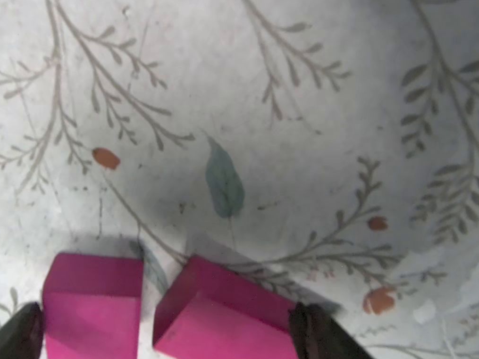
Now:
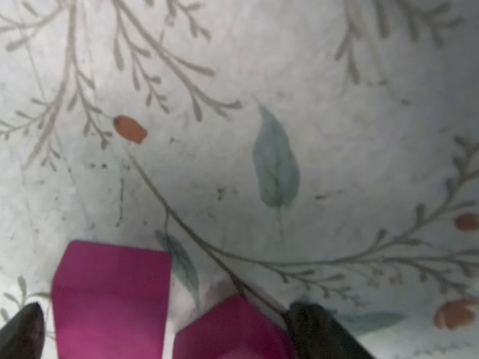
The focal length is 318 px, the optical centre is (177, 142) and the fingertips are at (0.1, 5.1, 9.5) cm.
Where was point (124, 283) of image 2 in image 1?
[104, 288]
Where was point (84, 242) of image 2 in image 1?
[69, 253]
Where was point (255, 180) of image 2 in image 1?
[209, 196]
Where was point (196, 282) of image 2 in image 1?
[166, 285]
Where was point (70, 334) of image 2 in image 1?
[57, 336]
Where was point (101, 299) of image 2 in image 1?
[84, 303]
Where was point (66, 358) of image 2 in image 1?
[54, 358]
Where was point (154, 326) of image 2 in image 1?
[131, 323]
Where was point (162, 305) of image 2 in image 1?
[136, 305]
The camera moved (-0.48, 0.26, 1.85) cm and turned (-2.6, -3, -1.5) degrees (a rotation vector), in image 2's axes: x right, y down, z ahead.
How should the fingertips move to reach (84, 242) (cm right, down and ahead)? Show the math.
Match in image 1: (69, 253)
Lens distortion: small
With the camera's turn undone = (69, 253) rotated by (2.6, 3, 1.5) degrees = (86, 233)
Shift in y = 233 - 242 = -9 px, too small to triangulate
Depth ≈ 9.0 cm
Right of the camera ≈ -2.6 cm
Down from the camera ≈ 2.6 cm
From the fingertips = (right, down, depth) - fingertips = (-2.6, 2.6, 9.0) - (0.1, 5.1, 9.5) = (-2.7, -2.5, -0.5) cm
Between the fingers? no
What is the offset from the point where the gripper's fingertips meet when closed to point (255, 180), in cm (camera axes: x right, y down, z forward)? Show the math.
Match in image 1: (209, 196)
Lens distortion: small
With the camera's turn undone = (209, 196) rotated by (2.6, 3, 1.5) degrees = (224, 183)
Shift in x = 224 - 255 = -31 px
Pixels from centre = 224 - 177 = 47 px
Depth = (focal length * move right - pixels from centre * move ahead) / shift = (318 * (-0.48) - 47 * 1.85) / (-31) = (-152.64 - 86.95) / (-31) = -239.59 / (-31) = 7.7 cm
Right of the camera = (x - centre x) * depth / focal length = (255 - 177) * 7.7 / 318 = 1.9 cm
Down from the camera = (y - centre y) * depth / focal length = (180 - 142) * 7.7 / 318 = 0.9 cm
From the fingertips = (right, down, depth) - fingertips = (1.9, 0.9, 7.7) - (0.1, 5.1, 9.5) = (1.8, -4.2, -1.8) cm
Between the fingers? no
